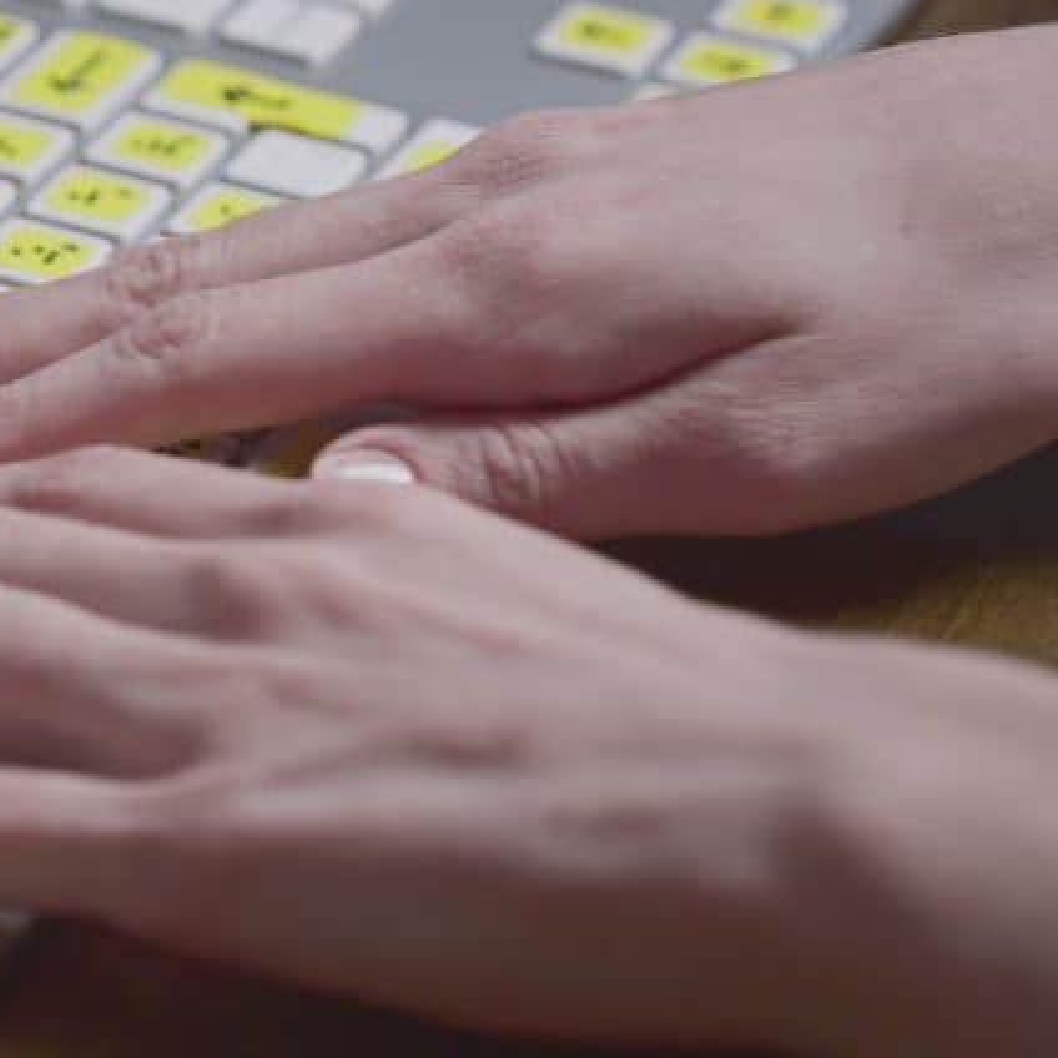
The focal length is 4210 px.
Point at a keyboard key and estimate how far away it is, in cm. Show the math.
Location: (273, 106)
Endpoints: (155, 86), (405, 131)
Size in the image = √((405 - 155)² + (131 - 86)²) = 254 px
Real size ≈ 3.3 cm
Distance from the camera = focal length × real size / size in the image = 4210 × 3.3 / 254 = 54.7 cm
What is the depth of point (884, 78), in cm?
48.8
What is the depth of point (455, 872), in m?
0.396
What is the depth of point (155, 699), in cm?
41.8
